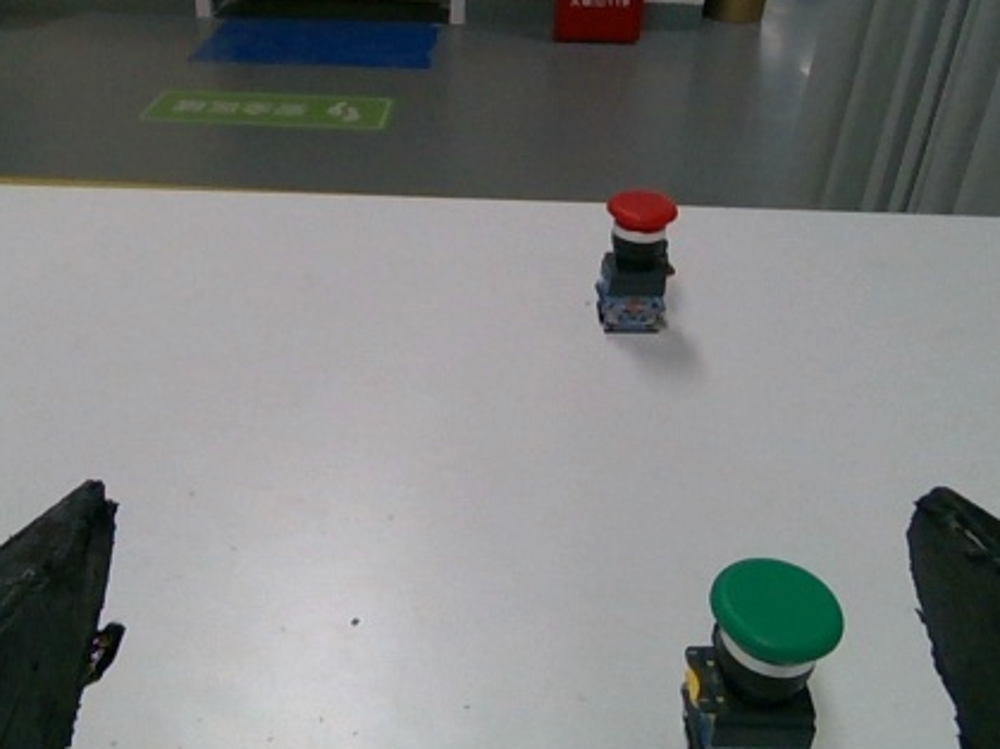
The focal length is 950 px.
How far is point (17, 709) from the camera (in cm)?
8.0
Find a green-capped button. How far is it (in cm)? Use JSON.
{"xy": [774, 609], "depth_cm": 26.8}
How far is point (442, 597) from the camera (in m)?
0.372
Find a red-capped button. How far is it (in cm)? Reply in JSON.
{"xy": [640, 211], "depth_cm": 51.1}
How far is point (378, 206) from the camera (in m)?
0.673
